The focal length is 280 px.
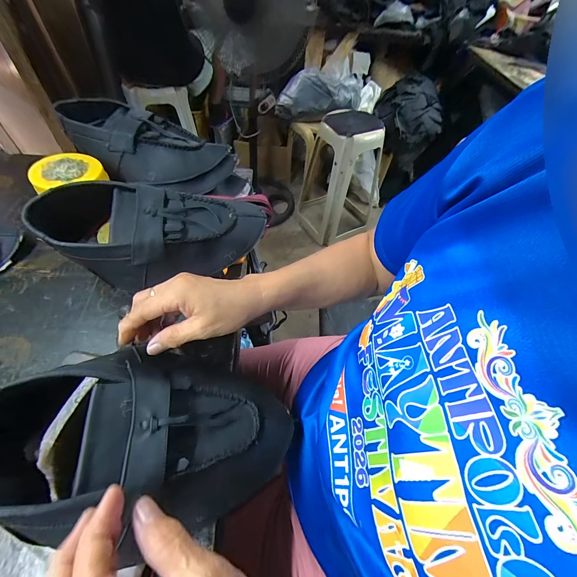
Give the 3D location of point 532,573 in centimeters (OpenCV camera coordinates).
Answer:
(10.6, 12.4, 12.0)

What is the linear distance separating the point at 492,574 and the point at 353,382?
142 mm

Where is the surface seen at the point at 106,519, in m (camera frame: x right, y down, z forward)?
(-0.099, 0.126, 0.151)

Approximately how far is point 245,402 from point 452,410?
0.20 metres

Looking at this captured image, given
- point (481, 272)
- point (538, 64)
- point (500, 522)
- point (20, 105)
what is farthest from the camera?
point (20, 105)

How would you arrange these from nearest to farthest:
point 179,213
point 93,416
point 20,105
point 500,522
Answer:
point 500,522 → point 93,416 → point 179,213 → point 20,105

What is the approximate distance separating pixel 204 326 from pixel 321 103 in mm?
1396

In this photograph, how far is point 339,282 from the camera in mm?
350

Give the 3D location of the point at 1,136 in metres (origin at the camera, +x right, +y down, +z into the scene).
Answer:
(-1.742, -0.926, 1.678)

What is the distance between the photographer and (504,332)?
0.502ft

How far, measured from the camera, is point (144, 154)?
1.497 feet

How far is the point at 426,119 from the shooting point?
4.326 feet

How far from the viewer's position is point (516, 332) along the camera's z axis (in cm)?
14.7

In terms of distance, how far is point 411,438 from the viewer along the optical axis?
181mm

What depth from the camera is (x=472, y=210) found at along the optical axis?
0.603 ft

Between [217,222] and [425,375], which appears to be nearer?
[425,375]

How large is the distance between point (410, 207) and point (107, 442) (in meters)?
0.34

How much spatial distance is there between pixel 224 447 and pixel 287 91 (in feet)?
5.02

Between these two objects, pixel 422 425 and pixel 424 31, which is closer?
pixel 422 425

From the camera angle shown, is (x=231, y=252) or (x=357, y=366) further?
(x=231, y=252)

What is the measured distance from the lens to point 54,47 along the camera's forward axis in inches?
68.84

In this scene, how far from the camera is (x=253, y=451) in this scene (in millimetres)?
270

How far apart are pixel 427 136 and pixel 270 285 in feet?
4.85
